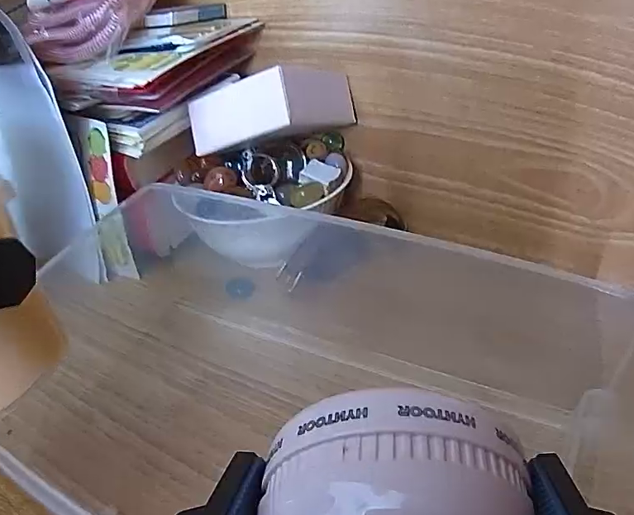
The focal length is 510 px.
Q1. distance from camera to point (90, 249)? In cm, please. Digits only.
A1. 25.3

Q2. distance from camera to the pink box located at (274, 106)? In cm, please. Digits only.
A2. 26.2

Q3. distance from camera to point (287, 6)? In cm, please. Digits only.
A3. 30.1

